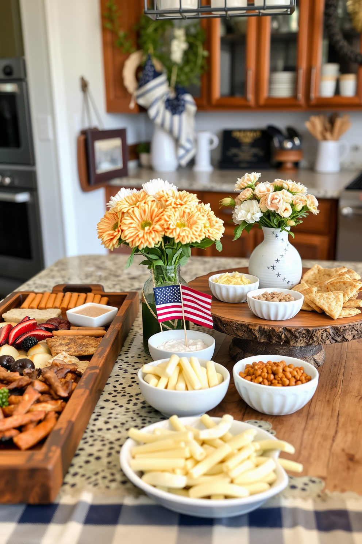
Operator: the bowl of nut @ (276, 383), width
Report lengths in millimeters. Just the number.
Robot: 130
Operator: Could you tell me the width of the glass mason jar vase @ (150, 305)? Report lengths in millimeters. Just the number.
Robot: 96
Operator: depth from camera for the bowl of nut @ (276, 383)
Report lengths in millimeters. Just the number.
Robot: 1205
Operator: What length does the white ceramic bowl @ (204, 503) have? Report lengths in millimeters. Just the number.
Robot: 218
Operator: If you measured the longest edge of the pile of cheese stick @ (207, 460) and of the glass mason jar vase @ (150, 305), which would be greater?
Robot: pile of cheese stick
